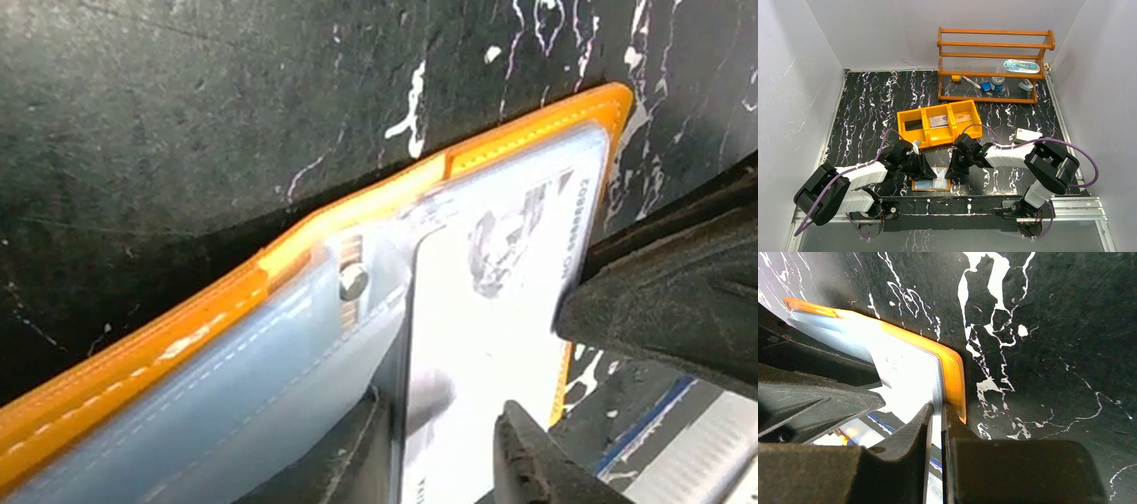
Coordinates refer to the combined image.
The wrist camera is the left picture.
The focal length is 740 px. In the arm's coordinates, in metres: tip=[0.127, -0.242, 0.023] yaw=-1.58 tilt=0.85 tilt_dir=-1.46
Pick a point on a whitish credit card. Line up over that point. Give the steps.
Whitish credit card: at (492, 330)
Going straight down, the gripper lands at: (424, 397)
Gap right in the picture ≈ 0.020 m
Gap up in the picture ≈ 0.004 m
Picture right, in the arm's axes = (cos(yaw), sin(yaw)) = (cos(-1.58), sin(-1.58)) = (-0.009, -1.000)
Picture up, in the arm's axes = (-sin(yaw), cos(yaw)) = (1.000, -0.009)
Move = gap right · picture right + gap up · picture up = 0.020 · (-0.009, -1.000) + 0.004 · (1.000, -0.009) = (0.004, -0.020) m
Goal = tip + move = (0.127, -0.242) + (0.004, -0.020) = (0.131, -0.262) m
Distance to move = √(0.004² + (-0.020)²) = 0.02040 m
Already lined up (within 0.02 m)? 0.02040 ≥ 0.02, so no
